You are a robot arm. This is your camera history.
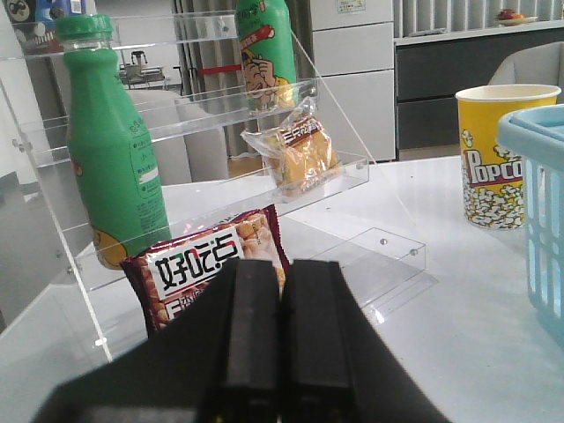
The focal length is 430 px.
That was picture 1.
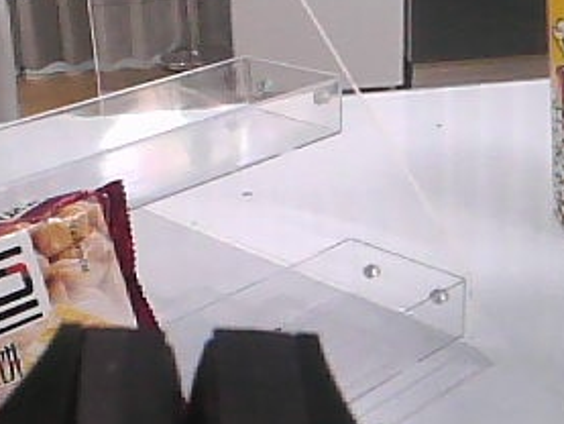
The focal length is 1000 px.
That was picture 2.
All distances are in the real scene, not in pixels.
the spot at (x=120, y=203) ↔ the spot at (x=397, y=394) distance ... 17.1 cm
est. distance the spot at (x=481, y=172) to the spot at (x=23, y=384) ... 66.8 cm
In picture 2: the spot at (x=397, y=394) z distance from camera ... 48.3 cm
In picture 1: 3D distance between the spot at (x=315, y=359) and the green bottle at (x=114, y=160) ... 30.8 cm
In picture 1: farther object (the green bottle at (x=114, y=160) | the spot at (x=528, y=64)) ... the spot at (x=528, y=64)
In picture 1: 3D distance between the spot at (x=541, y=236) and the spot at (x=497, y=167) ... 20.4 cm
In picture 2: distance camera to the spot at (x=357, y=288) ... 58.4 cm
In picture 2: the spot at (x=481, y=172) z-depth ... 74.2 cm
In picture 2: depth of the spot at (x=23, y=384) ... 9.8 cm
